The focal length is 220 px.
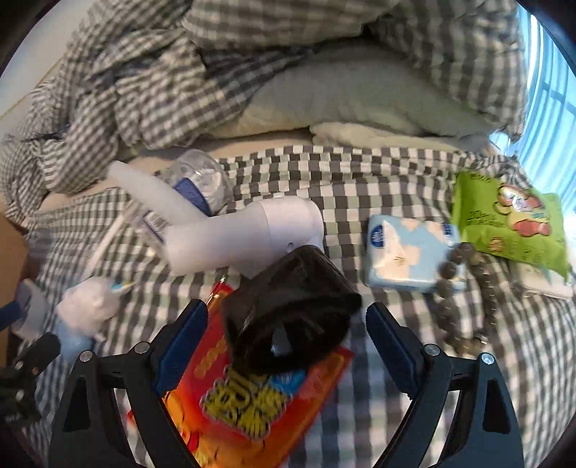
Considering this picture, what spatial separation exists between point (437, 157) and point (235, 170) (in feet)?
0.661

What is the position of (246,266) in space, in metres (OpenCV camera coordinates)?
(-0.025, 0.015, 0.131)

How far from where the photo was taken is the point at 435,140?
0.183 m

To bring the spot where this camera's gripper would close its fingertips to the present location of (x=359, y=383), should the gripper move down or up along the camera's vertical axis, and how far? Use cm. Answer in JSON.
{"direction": "down", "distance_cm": 4.5}

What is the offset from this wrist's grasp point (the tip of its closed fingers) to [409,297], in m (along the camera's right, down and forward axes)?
(0.080, 0.001, 0.000)

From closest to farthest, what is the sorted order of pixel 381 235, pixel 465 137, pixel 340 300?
1. pixel 340 300
2. pixel 381 235
3. pixel 465 137

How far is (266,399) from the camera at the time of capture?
10.3 cm

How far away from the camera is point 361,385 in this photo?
0.103m

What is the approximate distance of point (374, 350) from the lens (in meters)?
0.114

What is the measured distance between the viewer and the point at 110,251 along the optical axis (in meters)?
0.179

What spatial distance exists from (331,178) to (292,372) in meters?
0.149

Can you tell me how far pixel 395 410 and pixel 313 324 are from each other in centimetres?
7.9

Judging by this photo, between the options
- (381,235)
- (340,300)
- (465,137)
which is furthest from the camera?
(465,137)

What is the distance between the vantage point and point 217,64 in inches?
7.09

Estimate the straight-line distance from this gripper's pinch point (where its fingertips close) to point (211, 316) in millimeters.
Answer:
55

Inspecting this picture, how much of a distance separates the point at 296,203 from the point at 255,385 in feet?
0.372

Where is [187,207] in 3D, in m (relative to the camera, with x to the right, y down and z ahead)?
(-0.069, -0.023, 0.139)

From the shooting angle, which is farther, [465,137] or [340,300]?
[465,137]

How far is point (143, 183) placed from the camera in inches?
5.25

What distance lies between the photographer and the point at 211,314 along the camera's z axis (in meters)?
0.139

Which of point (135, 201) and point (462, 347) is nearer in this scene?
point (462, 347)

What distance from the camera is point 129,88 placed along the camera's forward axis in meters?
0.195

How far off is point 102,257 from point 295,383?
22.3cm

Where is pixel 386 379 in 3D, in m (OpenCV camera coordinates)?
(0.057, 0.081, 0.102)

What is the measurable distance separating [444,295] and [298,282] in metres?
0.095

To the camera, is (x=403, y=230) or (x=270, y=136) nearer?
(x=403, y=230)

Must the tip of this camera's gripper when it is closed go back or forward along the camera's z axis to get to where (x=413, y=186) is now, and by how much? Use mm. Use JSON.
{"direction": "forward", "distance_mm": 33}
